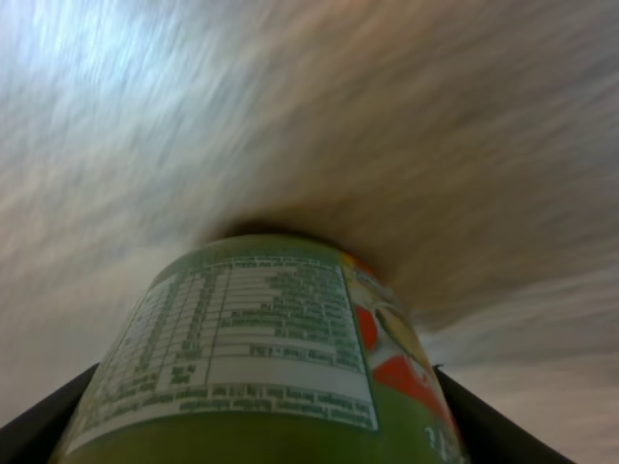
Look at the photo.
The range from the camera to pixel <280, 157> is 8 centimeters.
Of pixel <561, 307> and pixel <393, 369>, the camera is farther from pixel <561, 307>.
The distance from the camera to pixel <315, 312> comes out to 7 centimeters.
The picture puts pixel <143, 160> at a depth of 9 centimeters.
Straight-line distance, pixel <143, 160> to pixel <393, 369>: 7 centimeters.
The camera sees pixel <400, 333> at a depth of 8 centimeters.
